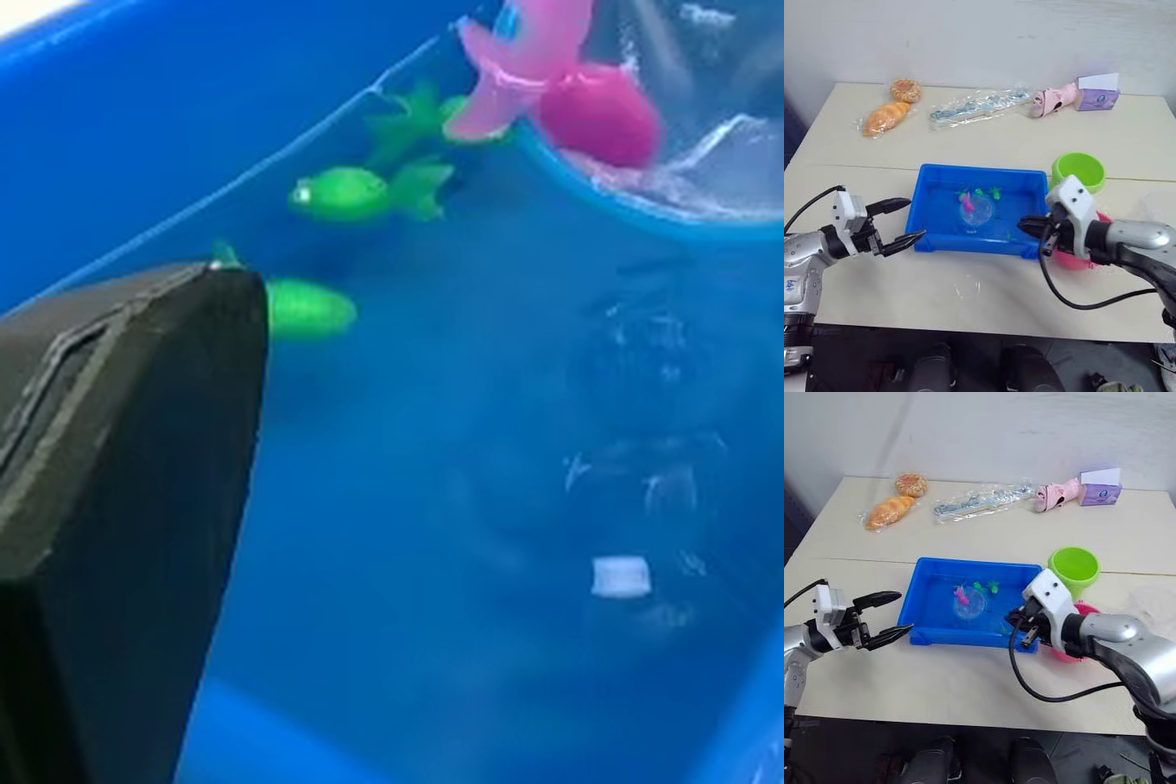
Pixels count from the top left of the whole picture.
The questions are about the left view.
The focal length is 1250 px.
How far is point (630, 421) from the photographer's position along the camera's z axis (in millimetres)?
239

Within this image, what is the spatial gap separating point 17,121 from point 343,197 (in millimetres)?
78

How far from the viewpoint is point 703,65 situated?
0.795 feet

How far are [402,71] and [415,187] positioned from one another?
0.031 m

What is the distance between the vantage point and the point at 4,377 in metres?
0.073

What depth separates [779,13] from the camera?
0.777ft

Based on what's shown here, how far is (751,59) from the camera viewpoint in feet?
0.786

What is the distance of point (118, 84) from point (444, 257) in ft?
0.256

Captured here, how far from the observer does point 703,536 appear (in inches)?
8.60

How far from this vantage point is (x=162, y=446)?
0.252 ft

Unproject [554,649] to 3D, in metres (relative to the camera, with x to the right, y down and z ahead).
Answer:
(0.027, 0.043, 0.206)

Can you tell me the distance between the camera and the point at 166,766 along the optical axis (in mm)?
79

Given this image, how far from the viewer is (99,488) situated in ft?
0.221

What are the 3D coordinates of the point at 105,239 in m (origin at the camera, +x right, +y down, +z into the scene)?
(-0.057, -0.031, 0.265)

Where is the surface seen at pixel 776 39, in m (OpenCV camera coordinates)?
(0.076, -0.071, 0.237)

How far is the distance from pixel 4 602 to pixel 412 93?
0.273m
